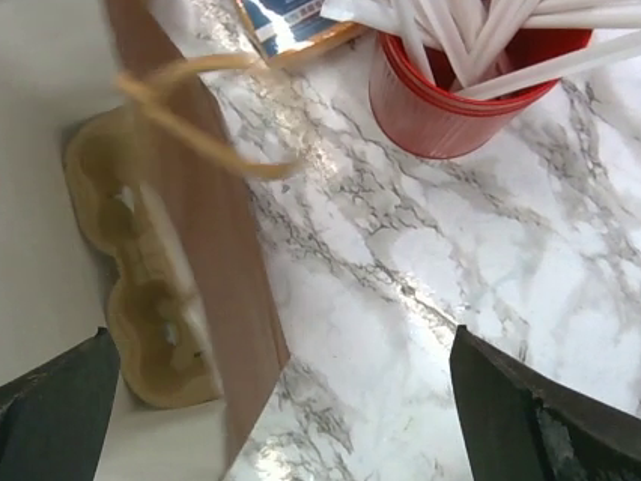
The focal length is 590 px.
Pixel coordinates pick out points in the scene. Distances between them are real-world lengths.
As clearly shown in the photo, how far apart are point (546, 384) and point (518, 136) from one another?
377 mm

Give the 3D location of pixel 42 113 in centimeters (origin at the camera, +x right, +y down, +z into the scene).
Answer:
(-17.4, -8.0, 36.9)

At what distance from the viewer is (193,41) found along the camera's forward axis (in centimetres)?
46.3

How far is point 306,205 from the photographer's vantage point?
0.456 meters

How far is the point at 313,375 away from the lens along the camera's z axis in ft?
1.479

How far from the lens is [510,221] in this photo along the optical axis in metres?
0.449

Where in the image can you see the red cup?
(468, 86)

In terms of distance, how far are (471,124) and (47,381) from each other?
28.3cm

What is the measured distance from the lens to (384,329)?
450 millimetres

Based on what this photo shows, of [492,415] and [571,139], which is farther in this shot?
[571,139]

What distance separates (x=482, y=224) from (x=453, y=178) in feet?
0.135

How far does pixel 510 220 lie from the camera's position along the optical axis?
0.449 meters

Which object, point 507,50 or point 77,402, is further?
point 507,50

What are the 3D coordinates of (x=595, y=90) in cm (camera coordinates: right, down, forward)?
(20.5, -11.2, 45.1)

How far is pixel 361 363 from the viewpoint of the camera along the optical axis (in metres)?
0.450

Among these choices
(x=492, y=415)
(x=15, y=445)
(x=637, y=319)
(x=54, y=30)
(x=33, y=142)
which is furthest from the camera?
(x=637, y=319)

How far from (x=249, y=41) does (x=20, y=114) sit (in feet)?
0.610

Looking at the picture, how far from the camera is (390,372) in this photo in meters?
0.449
